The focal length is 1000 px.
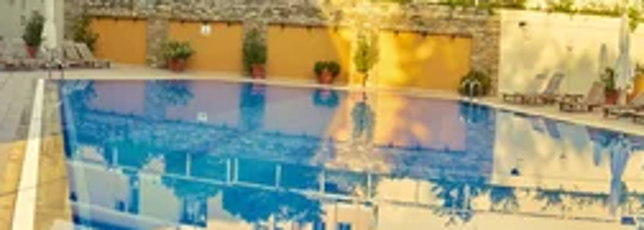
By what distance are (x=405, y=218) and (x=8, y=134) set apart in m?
6.24

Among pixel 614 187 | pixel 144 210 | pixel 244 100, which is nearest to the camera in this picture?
pixel 144 210

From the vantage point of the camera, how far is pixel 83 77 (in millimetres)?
28891

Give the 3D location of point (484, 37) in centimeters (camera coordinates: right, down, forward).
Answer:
(480, -231, 2951)

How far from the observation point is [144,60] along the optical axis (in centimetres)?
3426

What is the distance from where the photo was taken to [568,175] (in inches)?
595

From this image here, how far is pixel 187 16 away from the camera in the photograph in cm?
3304

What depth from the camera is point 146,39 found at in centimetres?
3406

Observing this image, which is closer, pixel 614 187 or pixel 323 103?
pixel 614 187

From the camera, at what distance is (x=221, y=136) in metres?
17.5

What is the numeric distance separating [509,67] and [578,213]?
17.8 meters

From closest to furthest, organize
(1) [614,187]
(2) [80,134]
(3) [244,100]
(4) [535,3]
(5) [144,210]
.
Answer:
(5) [144,210] < (1) [614,187] < (2) [80,134] < (3) [244,100] < (4) [535,3]

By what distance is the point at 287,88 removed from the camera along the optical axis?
29043 mm

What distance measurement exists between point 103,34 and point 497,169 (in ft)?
74.0

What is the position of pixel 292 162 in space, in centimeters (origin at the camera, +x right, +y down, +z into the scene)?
(-43, 70, 1486)

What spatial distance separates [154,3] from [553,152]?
1899 centimetres

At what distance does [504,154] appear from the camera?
17158 mm

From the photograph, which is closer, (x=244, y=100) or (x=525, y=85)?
(x=244, y=100)

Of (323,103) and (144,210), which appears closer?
(144,210)

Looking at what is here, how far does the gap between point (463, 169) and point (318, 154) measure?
7.63 feet

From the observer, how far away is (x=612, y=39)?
2853 cm

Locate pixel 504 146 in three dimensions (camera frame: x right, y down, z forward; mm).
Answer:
(3339, 581, 18262)

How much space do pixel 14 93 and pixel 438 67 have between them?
43.8 ft
